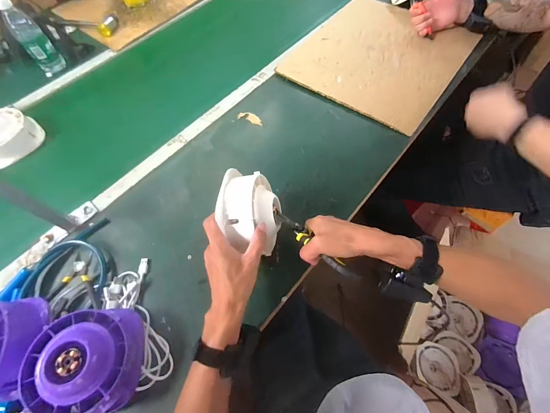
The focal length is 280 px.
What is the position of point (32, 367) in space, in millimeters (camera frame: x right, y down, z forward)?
(-326, 216, 399)

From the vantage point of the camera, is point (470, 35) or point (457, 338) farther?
point (457, 338)

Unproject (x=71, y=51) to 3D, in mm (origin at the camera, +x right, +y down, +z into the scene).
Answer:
(-616, -471, 848)

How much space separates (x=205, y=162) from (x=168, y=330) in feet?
1.09

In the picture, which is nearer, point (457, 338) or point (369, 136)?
point (369, 136)

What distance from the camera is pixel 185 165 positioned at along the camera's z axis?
2.012 ft

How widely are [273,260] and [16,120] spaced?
0.71 m

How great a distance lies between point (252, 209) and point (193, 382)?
22.5 cm

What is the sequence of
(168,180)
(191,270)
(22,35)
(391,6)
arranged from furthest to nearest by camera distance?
(391,6) → (22,35) → (168,180) → (191,270)

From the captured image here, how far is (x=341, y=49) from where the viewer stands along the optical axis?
29.32 inches

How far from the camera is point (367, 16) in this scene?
0.80 meters

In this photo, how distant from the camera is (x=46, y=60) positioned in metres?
0.78

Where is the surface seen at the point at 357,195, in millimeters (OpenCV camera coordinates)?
(164, -23, 545)

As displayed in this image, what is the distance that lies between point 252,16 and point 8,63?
762 millimetres

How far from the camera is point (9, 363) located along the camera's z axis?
412mm

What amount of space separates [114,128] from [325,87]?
613 millimetres

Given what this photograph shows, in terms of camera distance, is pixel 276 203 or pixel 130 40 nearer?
pixel 276 203

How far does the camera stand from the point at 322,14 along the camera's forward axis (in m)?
0.93

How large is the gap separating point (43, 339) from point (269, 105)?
601 millimetres

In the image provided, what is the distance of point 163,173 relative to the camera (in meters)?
0.61

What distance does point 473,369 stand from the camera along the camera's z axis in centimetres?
87.5

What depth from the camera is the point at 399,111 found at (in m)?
0.63

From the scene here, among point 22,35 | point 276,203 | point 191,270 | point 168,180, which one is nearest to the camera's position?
point 276,203
